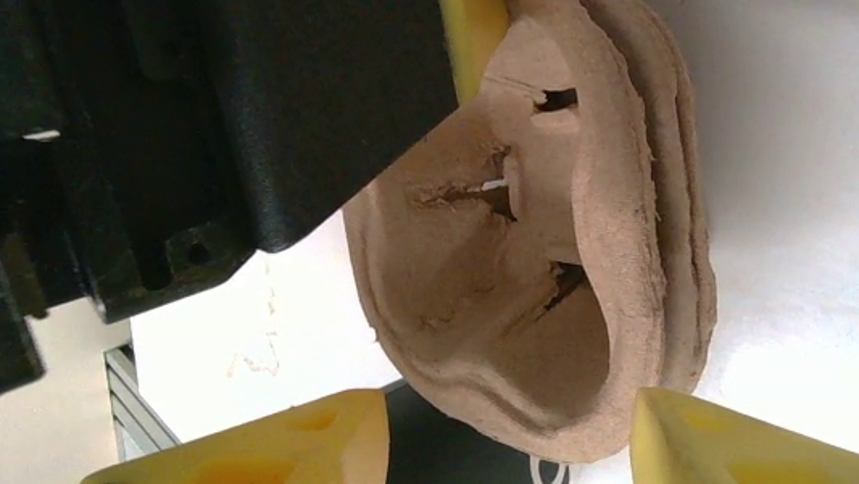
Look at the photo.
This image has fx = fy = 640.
Relative to the camera, the carrier located at (521, 275) sits at a depth of 0.184 m.
The lateral shift required before the jaws line up with the carrier located at (521, 275) is 0.004 m right.
